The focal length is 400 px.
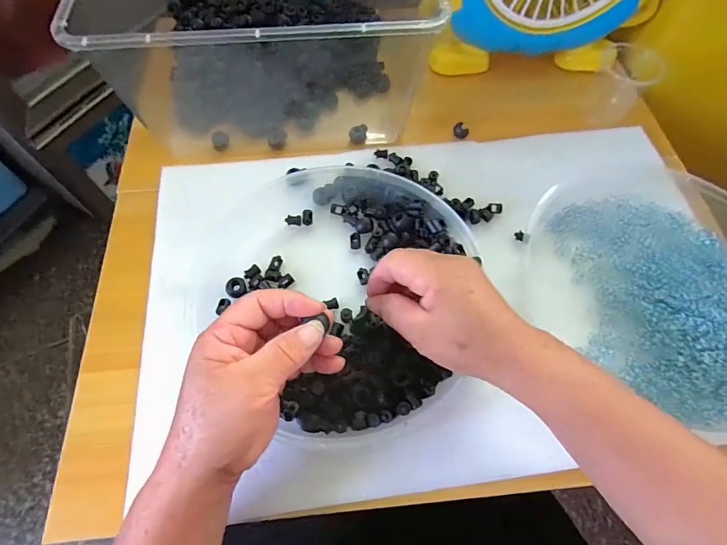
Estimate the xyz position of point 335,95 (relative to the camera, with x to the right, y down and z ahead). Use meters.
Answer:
(-0.034, -0.218, 0.490)

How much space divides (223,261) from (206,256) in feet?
0.06

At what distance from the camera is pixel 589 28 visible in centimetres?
48.8

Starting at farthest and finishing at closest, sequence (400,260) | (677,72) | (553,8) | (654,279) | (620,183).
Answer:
(677,72)
(553,8)
(620,183)
(654,279)
(400,260)

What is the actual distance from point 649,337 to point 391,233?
0.770 feet

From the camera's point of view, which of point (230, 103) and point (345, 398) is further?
point (230, 103)

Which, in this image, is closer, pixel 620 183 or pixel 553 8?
pixel 620 183

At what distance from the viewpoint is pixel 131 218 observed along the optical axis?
405 mm

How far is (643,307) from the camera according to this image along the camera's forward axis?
1.128 ft

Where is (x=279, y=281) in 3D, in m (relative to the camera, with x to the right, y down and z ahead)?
(-0.075, 0.008, 0.352)

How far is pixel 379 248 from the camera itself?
0.37 m

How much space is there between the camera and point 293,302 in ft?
0.79

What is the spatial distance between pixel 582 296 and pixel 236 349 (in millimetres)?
297

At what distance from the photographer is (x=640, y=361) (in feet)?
1.07

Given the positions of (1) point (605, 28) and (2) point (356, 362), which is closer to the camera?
(2) point (356, 362)

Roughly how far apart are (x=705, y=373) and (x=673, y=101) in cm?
110.2

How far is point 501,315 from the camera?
0.770 ft

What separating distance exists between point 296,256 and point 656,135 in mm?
457

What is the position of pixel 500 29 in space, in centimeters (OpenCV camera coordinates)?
(15.9, -28.3, 46.4)

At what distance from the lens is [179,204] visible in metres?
0.40

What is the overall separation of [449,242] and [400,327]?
4.59 inches

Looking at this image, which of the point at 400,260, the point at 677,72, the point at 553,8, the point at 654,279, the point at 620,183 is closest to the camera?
the point at 400,260

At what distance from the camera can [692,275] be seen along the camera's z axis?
14.09 inches
